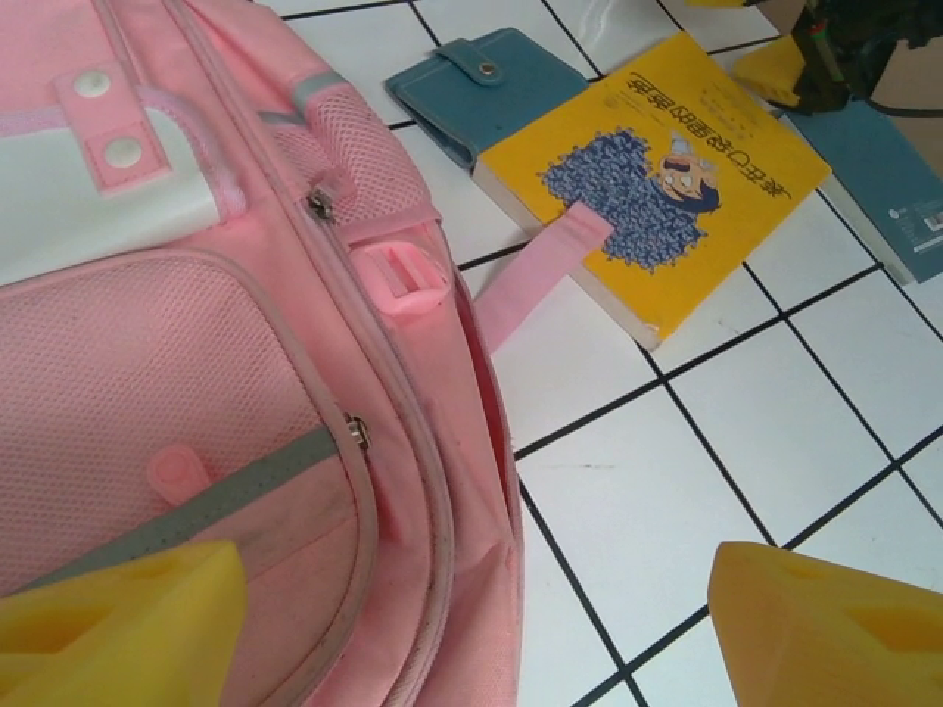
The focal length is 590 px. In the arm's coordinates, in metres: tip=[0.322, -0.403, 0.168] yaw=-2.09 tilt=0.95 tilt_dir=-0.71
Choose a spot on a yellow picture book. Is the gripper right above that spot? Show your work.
Yellow picture book: at (666, 148)
Where the gripper would land: (396, 606)
Error right in the picture ~ 0.158 m
Error up in the picture ~ 0.266 m
Picture right, in the arm's axes = (cos(yaw), sin(yaw)) = (cos(-2.09), sin(-2.09)) = (-0.496, -0.868)
Picture up, in the arm's axes = (-sin(yaw), cos(yaw)) = (0.868, -0.496)
Move = error right * picture right + error up * picture up = 0.158 * (-0.496, -0.868) + 0.266 * (0.868, -0.496) = (0.153, -0.269) m
Goal = tip + move = (0.322, -0.403) + (0.153, -0.269) = (0.475, -0.672) m
Length of the move = sqrt(0.153**2 + (-0.269)**2) = 0.309 m
Lined up (within 0.02 m)? 0.309 >= 0.02, so no
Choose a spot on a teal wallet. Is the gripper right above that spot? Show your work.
Teal wallet: at (479, 89)
Where the gripper would land: (396, 606)
Error right in the picture ~ 0.037 m
Error up in the picture ~ 0.284 m
Picture right, in the arm's axes = (cos(yaw), sin(yaw)) = (cos(-2.09), sin(-2.09)) = (-0.496, -0.868)
Picture up, in the arm's axes = (-sin(yaw), cos(yaw)) = (0.868, -0.496)
Move = error right * picture right + error up * picture up = 0.037 * (-0.496, -0.868) + 0.284 * (0.868, -0.496) = (0.228, -0.173) m
Goal = tip + move = (0.322, -0.403) + (0.228, -0.173) = (0.550, -0.576) m
Length of the move = sqrt(0.228**2 + (-0.173)**2) = 0.286 m
Lined up (within 0.02 m)? 0.286 >= 0.02, so no
